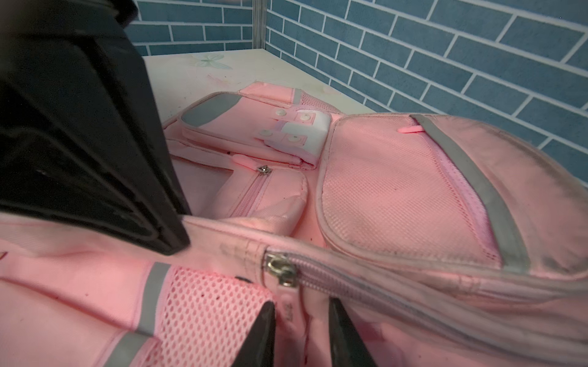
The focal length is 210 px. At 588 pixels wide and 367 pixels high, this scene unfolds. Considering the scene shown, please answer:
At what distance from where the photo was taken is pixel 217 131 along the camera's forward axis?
215 millimetres

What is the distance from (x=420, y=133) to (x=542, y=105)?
0.972 ft

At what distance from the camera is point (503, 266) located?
104 mm

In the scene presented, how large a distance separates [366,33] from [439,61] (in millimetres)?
177

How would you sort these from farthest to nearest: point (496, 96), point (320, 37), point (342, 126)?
point (320, 37), point (496, 96), point (342, 126)

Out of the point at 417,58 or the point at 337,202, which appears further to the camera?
the point at 417,58

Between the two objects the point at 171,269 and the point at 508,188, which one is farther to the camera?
the point at 508,188

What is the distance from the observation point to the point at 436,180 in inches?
6.57

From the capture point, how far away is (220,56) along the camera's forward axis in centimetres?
57.6

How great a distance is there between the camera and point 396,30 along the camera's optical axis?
44.4 centimetres

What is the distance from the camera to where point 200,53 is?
56.2 centimetres

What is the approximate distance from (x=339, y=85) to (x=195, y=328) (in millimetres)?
626

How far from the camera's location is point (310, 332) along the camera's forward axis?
0.097 meters

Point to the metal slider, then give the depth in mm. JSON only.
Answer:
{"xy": [279, 270], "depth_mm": 88}

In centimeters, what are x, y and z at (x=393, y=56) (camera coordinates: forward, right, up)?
(46.7, 21.3, 28.7)

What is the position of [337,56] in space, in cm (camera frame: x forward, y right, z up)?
(56.0, 10.5, 34.5)

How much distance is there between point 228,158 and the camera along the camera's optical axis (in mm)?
197

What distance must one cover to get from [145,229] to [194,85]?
1.445 ft

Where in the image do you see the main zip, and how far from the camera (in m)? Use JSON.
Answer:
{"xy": [337, 283], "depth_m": 0.087}
